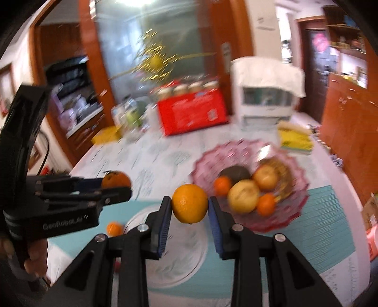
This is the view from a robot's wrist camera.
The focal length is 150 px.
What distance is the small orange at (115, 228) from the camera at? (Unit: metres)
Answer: 0.276 metres
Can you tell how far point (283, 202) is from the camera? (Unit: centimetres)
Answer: 26.1 centimetres
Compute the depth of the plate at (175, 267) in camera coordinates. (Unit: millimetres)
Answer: 229 millimetres
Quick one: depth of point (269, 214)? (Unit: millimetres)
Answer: 240 millimetres
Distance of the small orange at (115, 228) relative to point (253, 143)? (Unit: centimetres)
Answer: 42.8 centimetres
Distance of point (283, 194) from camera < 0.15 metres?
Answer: No
